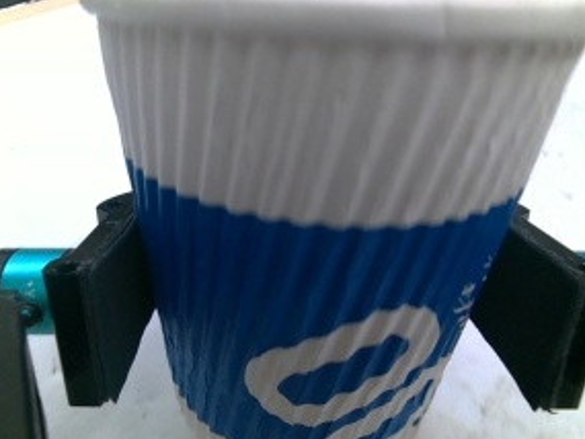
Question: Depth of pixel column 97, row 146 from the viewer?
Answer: 18.8cm

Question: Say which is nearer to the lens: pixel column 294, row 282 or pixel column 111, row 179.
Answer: Pixel column 294, row 282

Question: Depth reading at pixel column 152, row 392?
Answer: 12.0cm

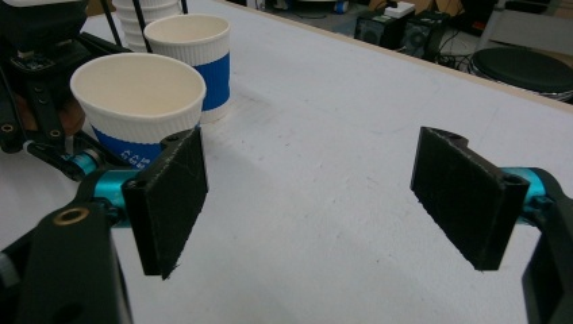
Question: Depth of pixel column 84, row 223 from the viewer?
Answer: 6.3cm

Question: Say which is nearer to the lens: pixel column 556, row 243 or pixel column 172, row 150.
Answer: Pixel column 556, row 243

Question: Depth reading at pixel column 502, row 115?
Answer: 34.1cm

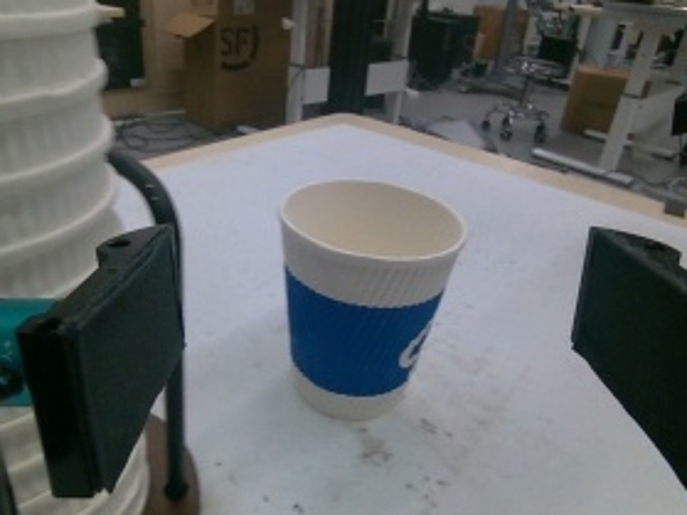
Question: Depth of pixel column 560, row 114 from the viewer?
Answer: 365.0cm

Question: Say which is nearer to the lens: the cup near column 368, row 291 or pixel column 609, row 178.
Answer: The cup near column 368, row 291

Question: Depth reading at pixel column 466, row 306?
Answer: 34.3cm

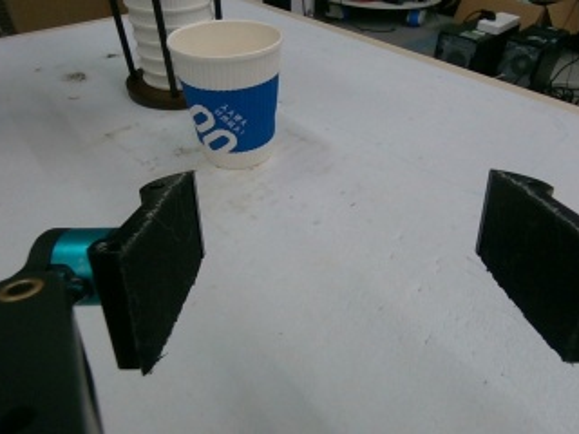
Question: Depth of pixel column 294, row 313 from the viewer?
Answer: 21.2cm

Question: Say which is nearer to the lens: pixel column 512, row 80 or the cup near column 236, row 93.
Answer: The cup near column 236, row 93

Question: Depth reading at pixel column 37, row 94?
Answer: 41.1cm

